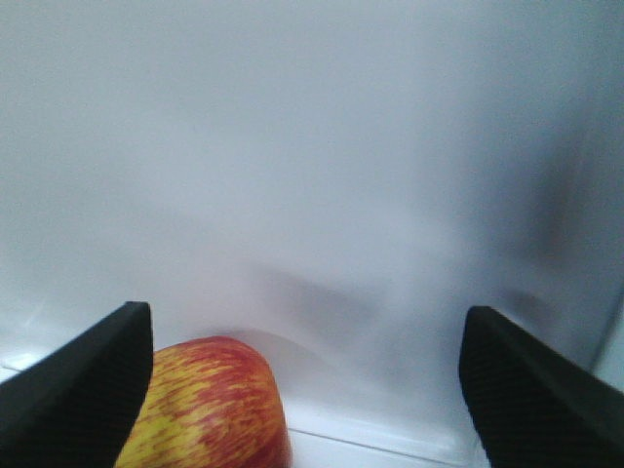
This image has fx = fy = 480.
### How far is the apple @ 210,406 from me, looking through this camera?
Approximately 0.150 metres.

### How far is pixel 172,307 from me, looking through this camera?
Approximately 0.196 metres.

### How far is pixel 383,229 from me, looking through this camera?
Approximately 0.159 metres.

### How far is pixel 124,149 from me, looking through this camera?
Approximately 0.169 metres.

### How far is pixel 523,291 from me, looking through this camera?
Approximately 0.154 metres.

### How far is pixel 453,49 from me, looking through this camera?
Approximately 0.130 metres.

